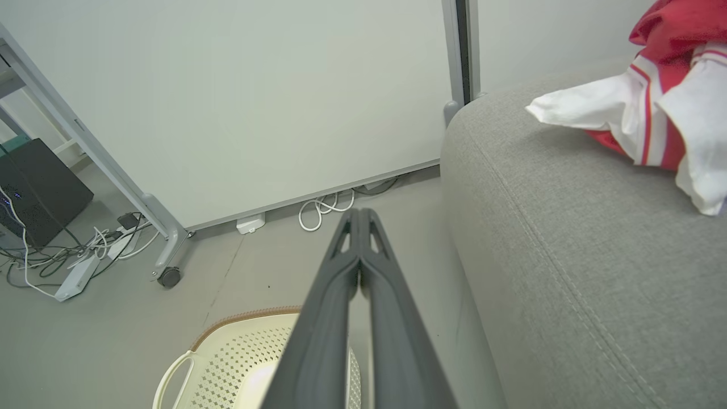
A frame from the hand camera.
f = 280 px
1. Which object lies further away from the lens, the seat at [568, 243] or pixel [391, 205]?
As for the seat at [568, 243] and pixel [391, 205], the farther away is pixel [391, 205].
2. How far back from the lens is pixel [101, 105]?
In camera coordinates, pixel [101, 105] has a depth of 68.3cm.
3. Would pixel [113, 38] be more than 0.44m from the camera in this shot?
yep
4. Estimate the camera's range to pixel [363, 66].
Along the camera's viewing axis, pixel [363, 66] is 65.7cm out.
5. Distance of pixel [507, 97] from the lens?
The distance between the lens and pixel [507, 97] is 40.7cm.
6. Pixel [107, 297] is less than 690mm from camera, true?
nope
